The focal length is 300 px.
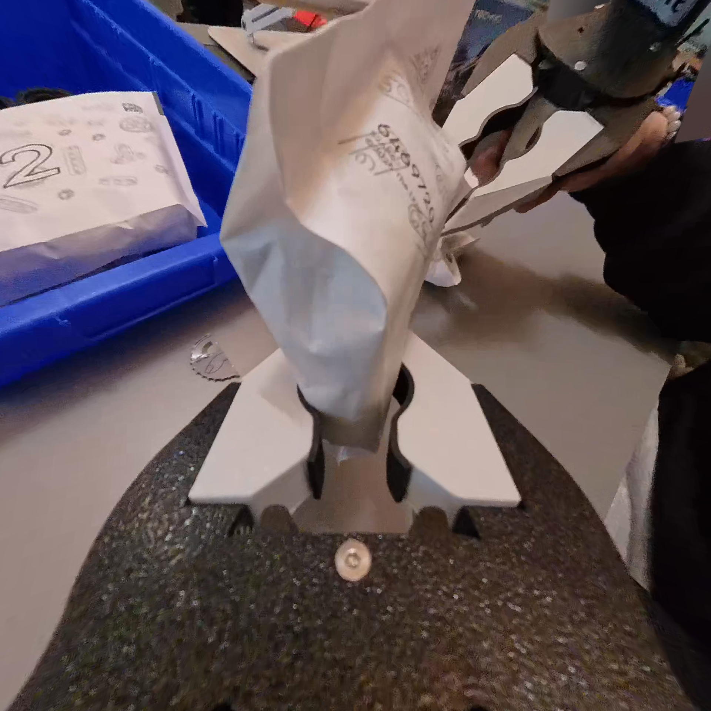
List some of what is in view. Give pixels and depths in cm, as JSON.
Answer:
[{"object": "blue bin", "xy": [115, 307], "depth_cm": 15.2}, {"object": "paper scrap", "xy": [446, 265], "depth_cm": 27.9}]

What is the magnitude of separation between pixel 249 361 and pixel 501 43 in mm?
242

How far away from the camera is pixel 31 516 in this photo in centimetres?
13.6

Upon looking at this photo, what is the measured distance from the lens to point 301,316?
6.5 centimetres

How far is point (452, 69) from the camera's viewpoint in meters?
0.40

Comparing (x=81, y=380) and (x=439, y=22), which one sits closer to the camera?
(x=439, y=22)

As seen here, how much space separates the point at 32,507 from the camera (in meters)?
0.14

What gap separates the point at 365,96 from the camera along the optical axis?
63 millimetres

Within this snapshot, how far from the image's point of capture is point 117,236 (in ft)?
0.54

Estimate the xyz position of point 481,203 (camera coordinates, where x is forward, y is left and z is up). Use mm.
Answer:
(164, -70, 84)

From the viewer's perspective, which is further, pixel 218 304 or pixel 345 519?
pixel 218 304

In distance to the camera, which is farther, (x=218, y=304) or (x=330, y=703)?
(x=218, y=304)

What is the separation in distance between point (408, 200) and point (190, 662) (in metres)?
0.09

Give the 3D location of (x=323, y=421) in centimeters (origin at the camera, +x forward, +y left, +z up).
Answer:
(9.0, 1.0, -2.0)

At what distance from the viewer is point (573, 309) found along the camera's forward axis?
329 mm

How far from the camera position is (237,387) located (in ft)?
0.31

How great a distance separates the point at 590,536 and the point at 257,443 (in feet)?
0.24

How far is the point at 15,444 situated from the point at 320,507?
15.4 cm
